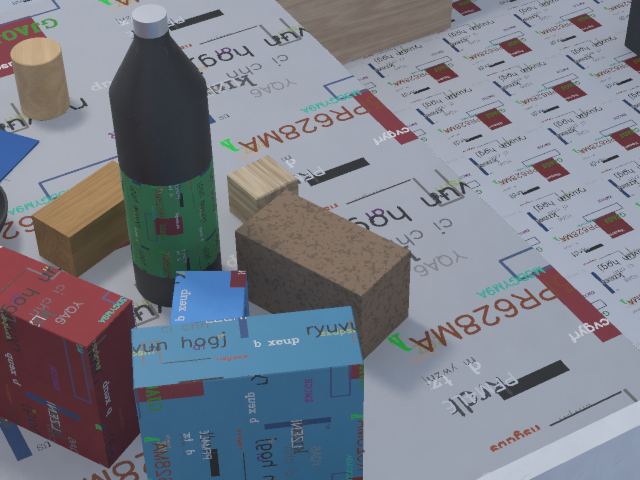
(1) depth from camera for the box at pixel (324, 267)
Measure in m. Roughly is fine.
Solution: 1.3
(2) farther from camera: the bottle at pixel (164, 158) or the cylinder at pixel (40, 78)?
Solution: cylinder
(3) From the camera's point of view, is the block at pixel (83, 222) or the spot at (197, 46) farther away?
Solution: spot at (197, 46)
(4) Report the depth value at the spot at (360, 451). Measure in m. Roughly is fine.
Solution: 1.1
